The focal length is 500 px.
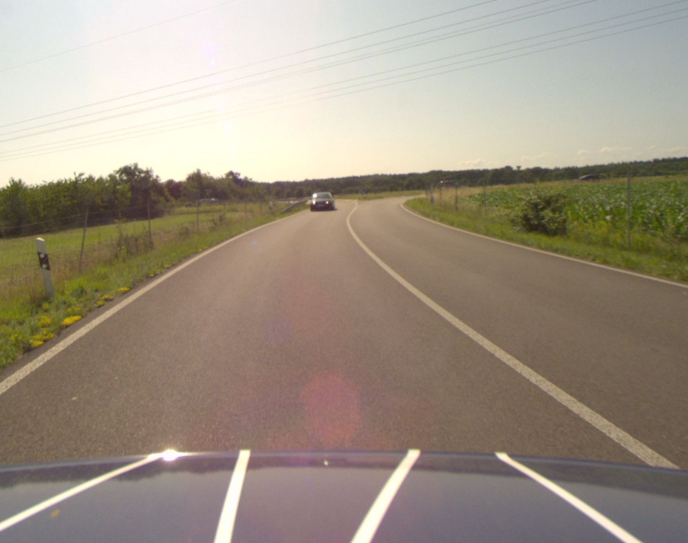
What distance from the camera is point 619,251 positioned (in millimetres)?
13209

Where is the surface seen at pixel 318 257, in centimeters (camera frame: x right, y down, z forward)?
(-77, -37, 1293)

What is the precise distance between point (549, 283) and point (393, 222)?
612 inches

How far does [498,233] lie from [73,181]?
49.2 metres

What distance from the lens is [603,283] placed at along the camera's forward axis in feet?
32.3

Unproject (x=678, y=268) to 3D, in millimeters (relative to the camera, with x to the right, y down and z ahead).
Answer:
(6468, -180, 11680)

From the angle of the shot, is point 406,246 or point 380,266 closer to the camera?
point 380,266

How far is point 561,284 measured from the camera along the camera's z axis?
9833 millimetres

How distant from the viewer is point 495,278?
10172 mm

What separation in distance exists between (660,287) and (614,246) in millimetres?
4306

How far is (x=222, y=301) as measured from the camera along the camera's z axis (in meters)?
7.72

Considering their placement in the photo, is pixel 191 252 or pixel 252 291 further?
pixel 191 252

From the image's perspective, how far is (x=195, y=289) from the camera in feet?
28.3

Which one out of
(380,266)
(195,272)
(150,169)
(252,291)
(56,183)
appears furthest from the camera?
(150,169)

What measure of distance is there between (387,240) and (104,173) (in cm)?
5292

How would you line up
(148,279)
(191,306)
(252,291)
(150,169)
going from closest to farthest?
1. (191,306)
2. (252,291)
3. (148,279)
4. (150,169)

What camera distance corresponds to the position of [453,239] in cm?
1724

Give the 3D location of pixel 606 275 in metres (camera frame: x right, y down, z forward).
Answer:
(4.78, -0.01, 10.79)

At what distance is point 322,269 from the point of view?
10916 millimetres

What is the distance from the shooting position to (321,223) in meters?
25.1

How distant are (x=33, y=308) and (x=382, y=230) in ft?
51.1

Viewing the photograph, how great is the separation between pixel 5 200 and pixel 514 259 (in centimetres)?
4965
